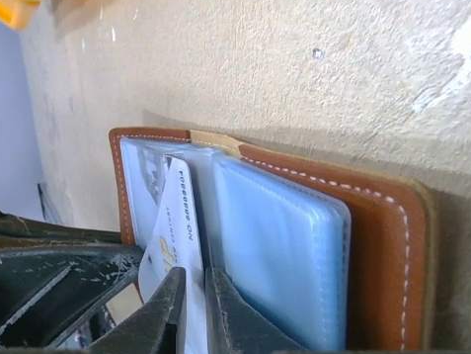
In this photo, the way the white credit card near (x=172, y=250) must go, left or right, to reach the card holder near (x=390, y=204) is right.
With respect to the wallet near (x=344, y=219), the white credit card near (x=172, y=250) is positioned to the left in the frame.
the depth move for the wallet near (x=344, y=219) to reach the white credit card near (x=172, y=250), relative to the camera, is farther
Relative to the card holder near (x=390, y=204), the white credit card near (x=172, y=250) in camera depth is farther.
